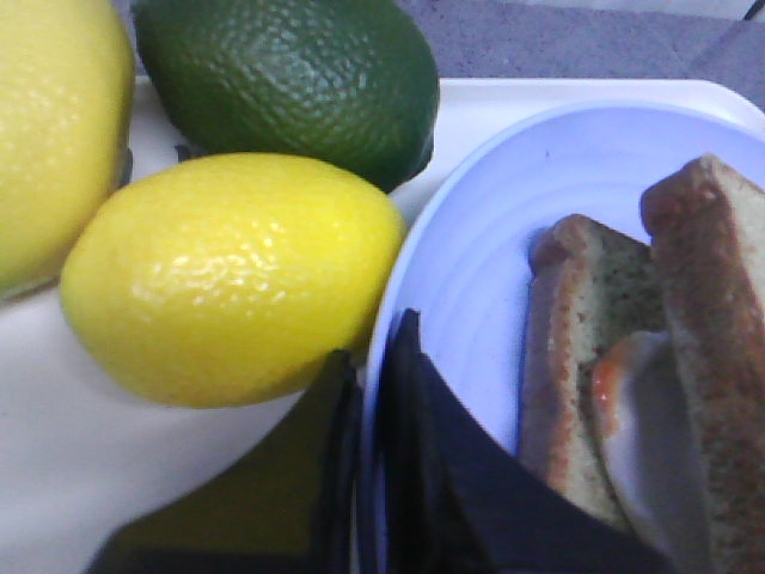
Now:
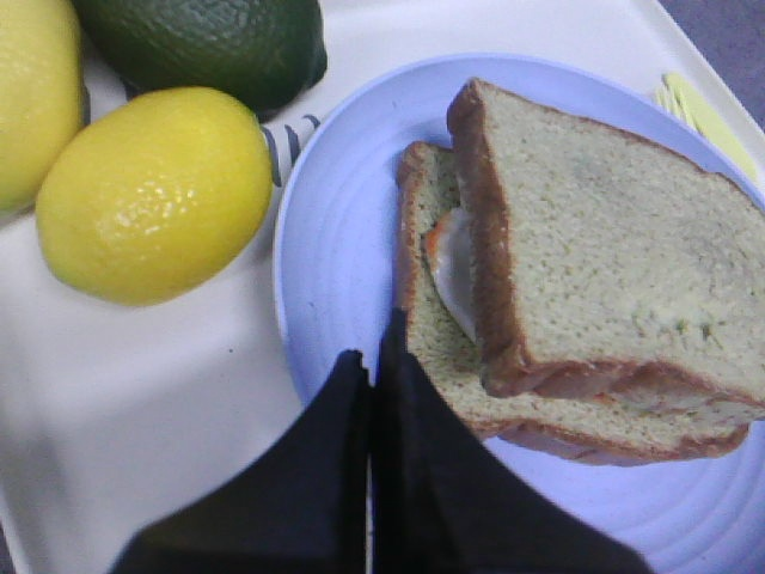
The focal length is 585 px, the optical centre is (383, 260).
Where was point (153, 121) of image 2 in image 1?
[235, 190]
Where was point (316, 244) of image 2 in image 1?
hidden
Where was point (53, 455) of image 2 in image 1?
out of view
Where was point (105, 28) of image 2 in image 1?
[187, 71]
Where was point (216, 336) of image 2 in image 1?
hidden
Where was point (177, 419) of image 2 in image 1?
out of view
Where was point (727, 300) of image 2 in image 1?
out of view
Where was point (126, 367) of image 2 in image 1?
hidden
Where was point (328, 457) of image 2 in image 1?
on the gripper
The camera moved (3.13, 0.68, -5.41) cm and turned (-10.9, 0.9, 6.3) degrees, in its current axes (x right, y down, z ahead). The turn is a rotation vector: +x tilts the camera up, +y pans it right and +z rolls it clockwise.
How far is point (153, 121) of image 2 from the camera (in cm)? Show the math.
Same point in image 1: (235, 190)
Lens distortion: small
Without the rotation = (235, 190) rotated by (10.9, -0.9, -6.3) degrees = (206, 91)
Disparity in x = 206 - 153 = 53 px
Pixels from centre = 206 - 383 = -177 px
Depth = (focal length * move right - pixels from centre * move ahead) / disparity = (585 * 3.13 - (-177) * (-5.41)) / 53 = (1831.05 - 957.57) / 53 = 873.48 / 53 = 16.5 cm
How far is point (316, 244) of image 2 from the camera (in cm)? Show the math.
Same point in image 1: hidden, so can't triangulate
Estimated depth: about 21.5 cm
